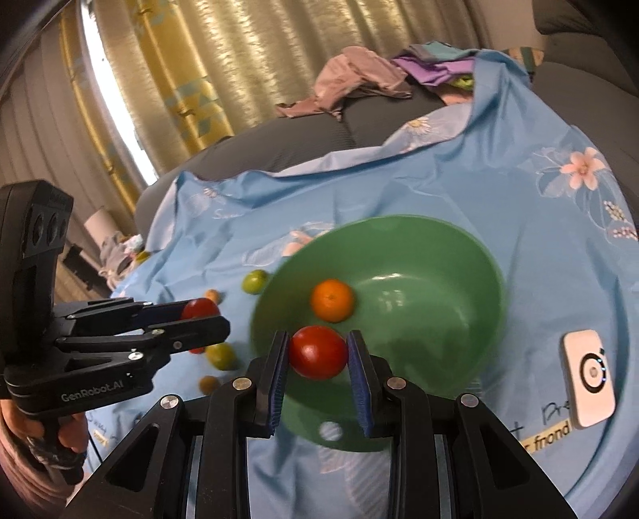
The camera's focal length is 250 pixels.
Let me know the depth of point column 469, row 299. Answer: roughly 0.197 metres
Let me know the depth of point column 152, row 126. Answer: roughly 0.802 metres
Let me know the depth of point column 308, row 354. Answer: roughly 0.105 metres
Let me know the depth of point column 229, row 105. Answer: roughly 0.846 metres
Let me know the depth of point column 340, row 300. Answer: roughly 0.250 metres
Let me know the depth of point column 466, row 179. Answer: roughly 0.404 metres
